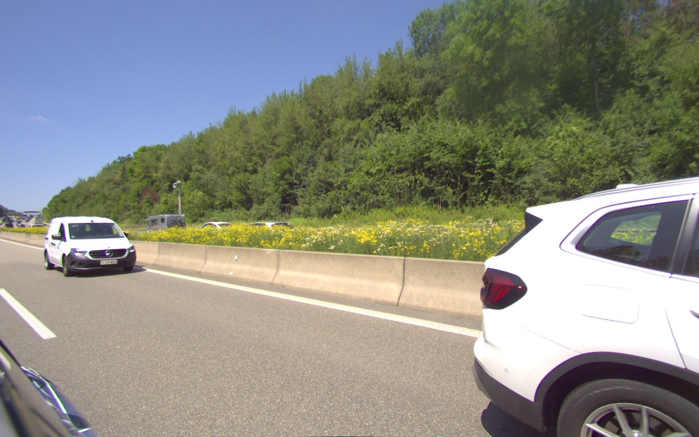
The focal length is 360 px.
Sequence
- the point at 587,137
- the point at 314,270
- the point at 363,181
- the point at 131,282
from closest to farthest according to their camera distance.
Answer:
the point at 314,270 → the point at 131,282 → the point at 587,137 → the point at 363,181

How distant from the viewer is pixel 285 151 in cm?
6113

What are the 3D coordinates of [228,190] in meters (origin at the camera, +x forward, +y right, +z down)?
(66.70, -21.33, -4.75)

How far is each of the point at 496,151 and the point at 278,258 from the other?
29.2 metres

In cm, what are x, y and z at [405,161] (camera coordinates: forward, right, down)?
(3604, 609, -539)

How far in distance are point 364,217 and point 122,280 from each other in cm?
3113

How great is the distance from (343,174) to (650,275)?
40817mm

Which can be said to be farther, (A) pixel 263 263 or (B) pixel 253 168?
(B) pixel 253 168

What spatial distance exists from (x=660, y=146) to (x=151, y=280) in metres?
32.8

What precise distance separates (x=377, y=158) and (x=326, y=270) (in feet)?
109

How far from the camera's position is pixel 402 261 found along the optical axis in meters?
6.38

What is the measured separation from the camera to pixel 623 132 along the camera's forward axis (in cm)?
2843

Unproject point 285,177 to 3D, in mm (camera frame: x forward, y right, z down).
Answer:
(50347, -8109, -5356)

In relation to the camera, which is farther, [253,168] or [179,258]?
[253,168]

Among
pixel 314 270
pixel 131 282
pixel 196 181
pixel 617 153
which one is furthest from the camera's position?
pixel 196 181

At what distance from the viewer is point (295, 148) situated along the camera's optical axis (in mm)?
58132

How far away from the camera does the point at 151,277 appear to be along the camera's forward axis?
10682 mm

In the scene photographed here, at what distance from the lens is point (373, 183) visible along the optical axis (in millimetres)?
39462

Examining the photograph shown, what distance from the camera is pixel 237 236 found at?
11069 mm

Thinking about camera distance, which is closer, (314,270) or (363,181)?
(314,270)

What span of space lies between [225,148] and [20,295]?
67.5 meters

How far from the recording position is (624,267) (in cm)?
294

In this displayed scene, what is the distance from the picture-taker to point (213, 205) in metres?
68.8
